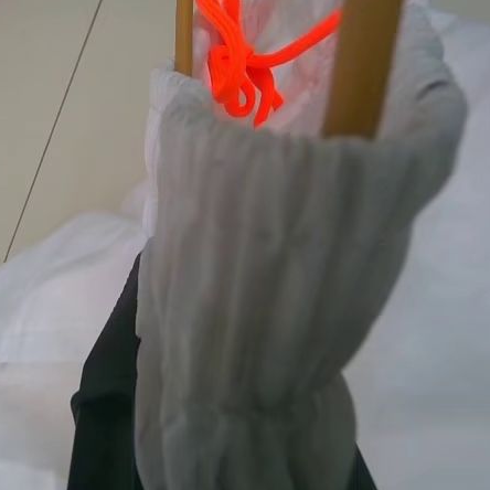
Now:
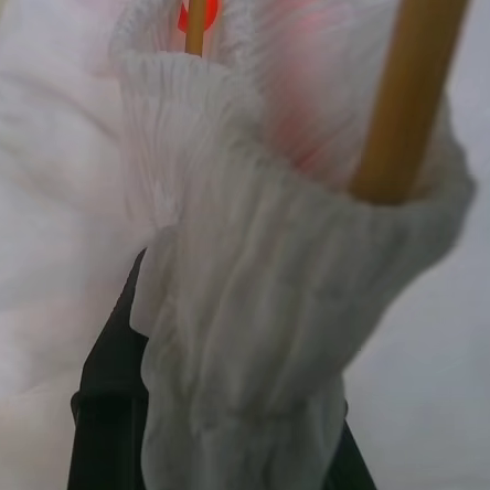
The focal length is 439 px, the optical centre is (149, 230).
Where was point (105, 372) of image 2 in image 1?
on the gripper
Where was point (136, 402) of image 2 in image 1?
on the gripper
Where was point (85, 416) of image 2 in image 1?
on the gripper
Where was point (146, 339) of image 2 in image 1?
on the gripper
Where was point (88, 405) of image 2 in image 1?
on the gripper
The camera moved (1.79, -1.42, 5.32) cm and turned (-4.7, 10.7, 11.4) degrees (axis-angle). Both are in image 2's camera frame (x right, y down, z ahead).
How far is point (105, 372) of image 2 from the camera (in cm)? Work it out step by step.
In image 1: it moves with the camera, so can't triangulate
Estimated depth: about 6.6 cm
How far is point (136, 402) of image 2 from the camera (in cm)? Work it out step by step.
In image 1: it moves with the camera, so can't triangulate
Estimated depth: about 6.4 cm
